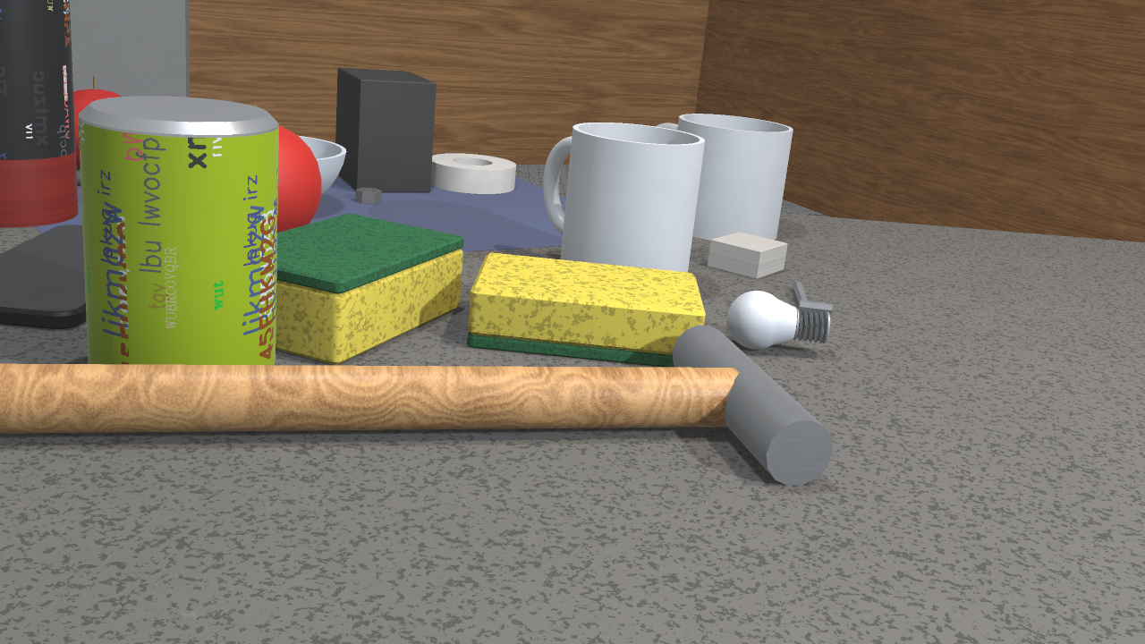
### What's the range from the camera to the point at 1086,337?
~649 mm

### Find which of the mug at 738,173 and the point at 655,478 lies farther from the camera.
The mug at 738,173

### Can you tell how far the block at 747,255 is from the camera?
~704 mm

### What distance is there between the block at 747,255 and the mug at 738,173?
~98 mm

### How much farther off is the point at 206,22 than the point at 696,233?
~3029 mm

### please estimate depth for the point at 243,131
~419 mm

